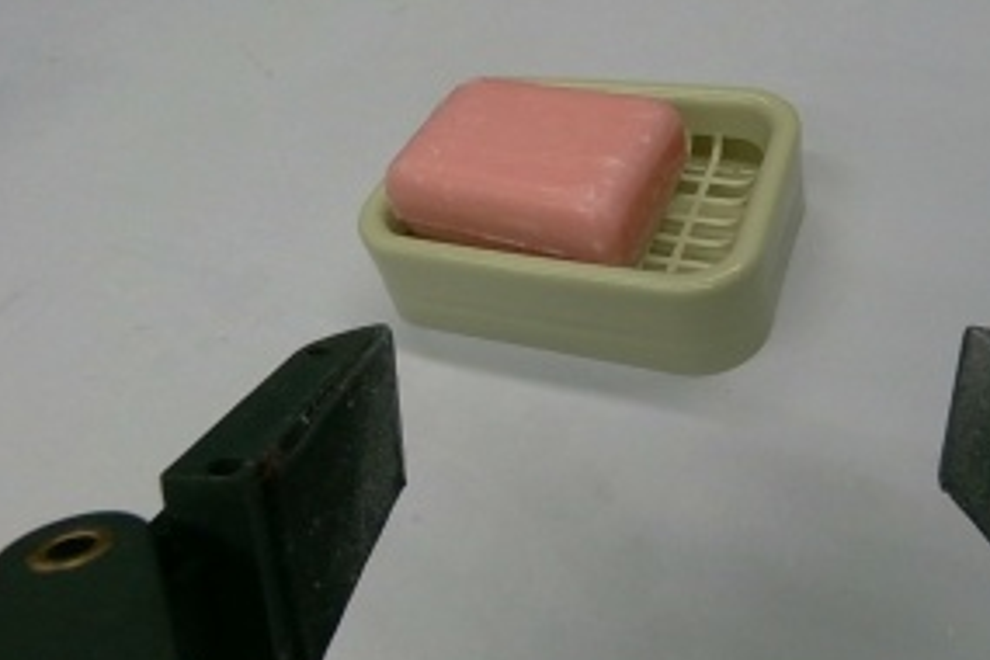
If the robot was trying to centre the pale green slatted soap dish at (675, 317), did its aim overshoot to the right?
no
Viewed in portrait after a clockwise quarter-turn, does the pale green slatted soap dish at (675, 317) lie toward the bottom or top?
bottom
